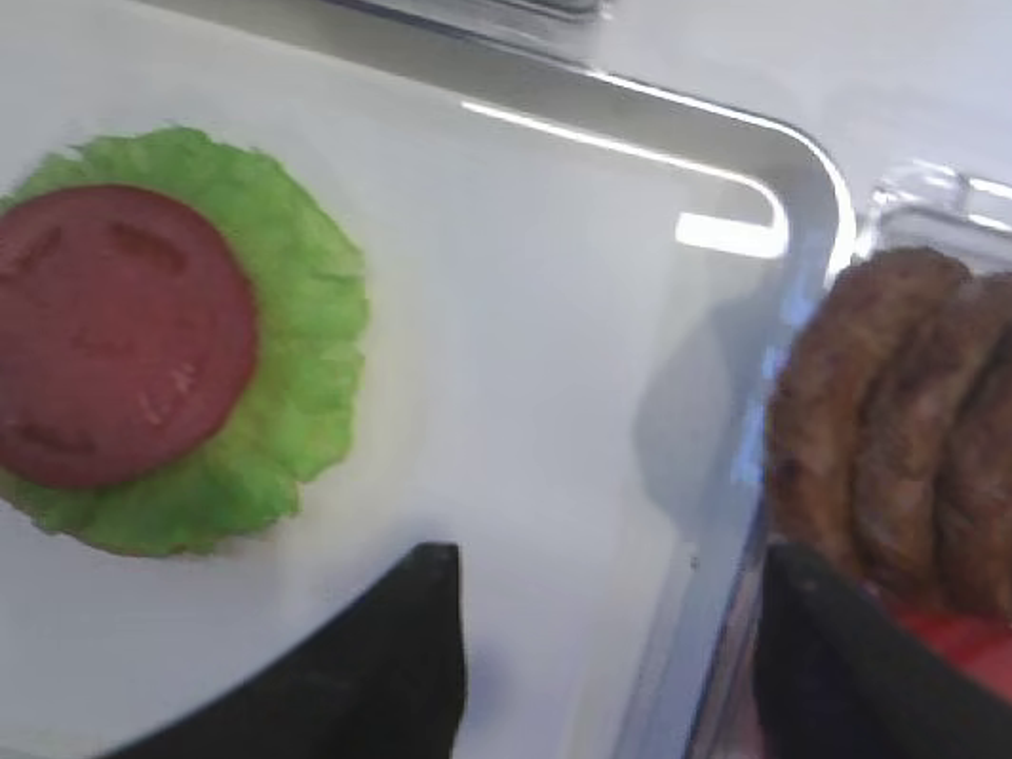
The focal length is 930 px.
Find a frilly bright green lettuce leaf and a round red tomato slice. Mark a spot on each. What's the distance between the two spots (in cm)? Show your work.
Frilly bright green lettuce leaf: at (286, 432), depth: about 26.2 cm
Round red tomato slice: at (128, 316), depth: about 24.0 cm
Offset across the image: about 4.4 cm
Depth offset = 26.2 - 24.0 = 2.2 cm
Total distance = sqrt(offset across the image^2 + depth offset^2) = sqrt(4.4^2 + 2.2^2) = 4.9 cm
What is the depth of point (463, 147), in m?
0.28
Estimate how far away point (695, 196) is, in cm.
28.3
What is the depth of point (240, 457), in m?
0.26
